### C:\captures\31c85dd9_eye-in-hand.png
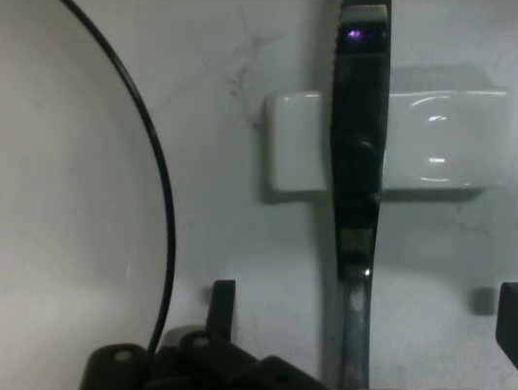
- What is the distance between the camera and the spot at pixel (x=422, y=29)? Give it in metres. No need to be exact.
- 0.19 metres
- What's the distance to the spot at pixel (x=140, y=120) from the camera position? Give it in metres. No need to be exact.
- 0.18 metres
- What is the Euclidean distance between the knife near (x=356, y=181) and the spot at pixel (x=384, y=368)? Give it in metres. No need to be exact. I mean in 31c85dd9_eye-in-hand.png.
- 0.07 metres
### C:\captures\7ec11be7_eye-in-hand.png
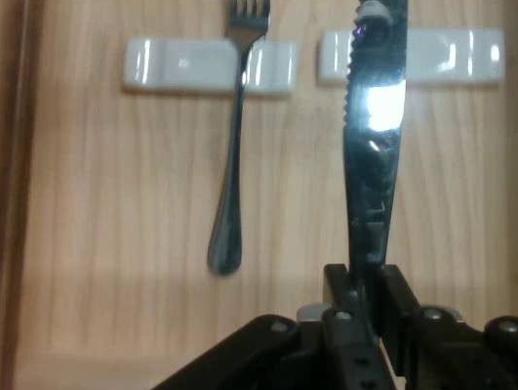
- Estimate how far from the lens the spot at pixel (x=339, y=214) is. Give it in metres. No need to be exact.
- 0.38 metres
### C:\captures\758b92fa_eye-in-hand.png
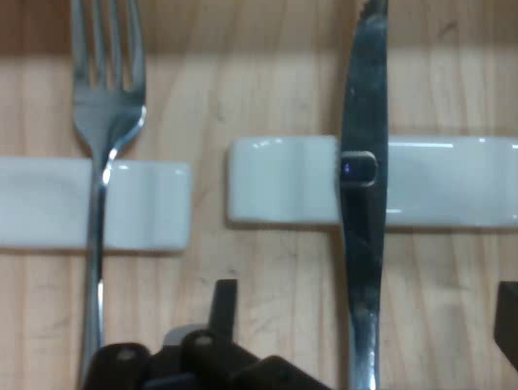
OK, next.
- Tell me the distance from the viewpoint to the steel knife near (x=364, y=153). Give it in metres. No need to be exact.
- 0.23 metres
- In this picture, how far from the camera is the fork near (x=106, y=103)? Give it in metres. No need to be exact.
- 0.23 metres
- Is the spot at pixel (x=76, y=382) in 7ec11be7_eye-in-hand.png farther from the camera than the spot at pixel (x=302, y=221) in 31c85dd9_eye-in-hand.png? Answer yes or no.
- yes
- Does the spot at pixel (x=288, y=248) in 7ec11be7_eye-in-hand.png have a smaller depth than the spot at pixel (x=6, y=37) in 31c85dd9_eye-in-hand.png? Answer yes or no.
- no
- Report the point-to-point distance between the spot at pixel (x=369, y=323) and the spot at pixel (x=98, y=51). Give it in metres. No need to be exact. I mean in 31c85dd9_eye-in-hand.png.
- 0.12 metres
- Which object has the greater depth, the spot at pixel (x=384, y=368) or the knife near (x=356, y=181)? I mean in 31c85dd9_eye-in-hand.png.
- the spot at pixel (x=384, y=368)
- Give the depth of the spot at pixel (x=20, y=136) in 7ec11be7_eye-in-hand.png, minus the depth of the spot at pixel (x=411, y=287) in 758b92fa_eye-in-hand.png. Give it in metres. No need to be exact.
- 0.16 metres
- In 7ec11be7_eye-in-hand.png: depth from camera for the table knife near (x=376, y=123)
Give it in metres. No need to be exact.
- 0.17 metres
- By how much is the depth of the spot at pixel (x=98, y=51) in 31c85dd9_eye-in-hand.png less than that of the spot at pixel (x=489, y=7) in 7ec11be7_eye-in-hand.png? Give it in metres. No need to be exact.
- 0.21 metres
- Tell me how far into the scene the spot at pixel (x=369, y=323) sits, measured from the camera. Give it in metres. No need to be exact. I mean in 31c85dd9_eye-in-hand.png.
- 0.20 metres
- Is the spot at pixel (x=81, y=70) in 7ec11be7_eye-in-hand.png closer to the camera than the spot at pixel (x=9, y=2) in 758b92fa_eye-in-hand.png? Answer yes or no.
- no
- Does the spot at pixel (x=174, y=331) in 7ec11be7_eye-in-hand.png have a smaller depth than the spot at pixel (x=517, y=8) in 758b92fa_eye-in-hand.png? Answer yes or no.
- no
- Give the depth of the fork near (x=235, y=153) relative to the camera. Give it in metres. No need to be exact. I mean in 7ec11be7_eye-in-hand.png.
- 0.39 metres
